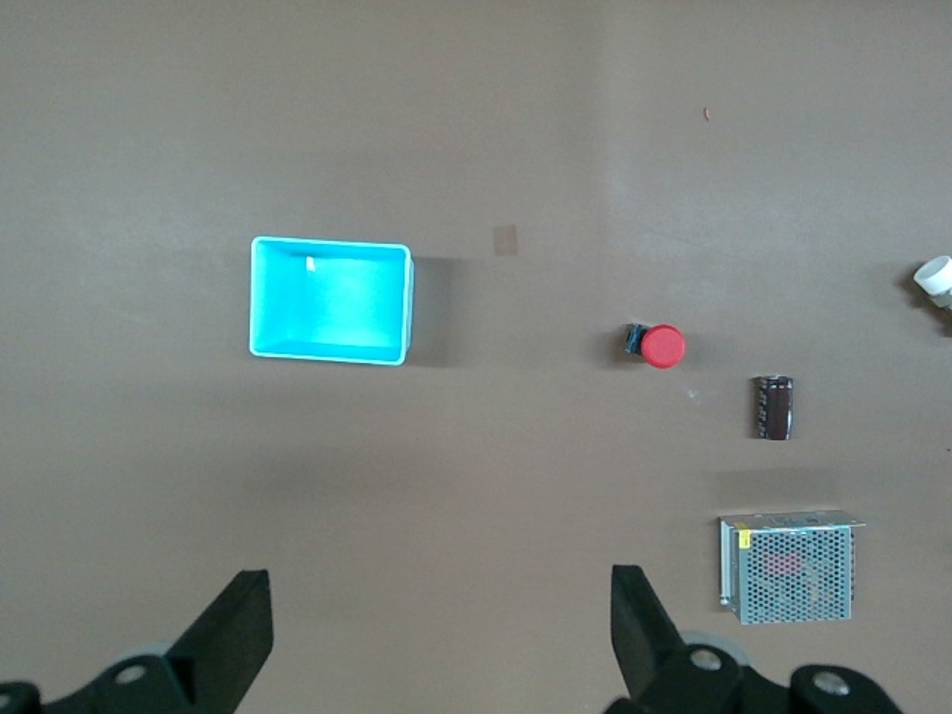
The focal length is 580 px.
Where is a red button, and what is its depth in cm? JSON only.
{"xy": [662, 342], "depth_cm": 50.8}
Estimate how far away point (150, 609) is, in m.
0.634
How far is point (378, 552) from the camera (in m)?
0.618
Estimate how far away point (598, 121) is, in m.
0.562
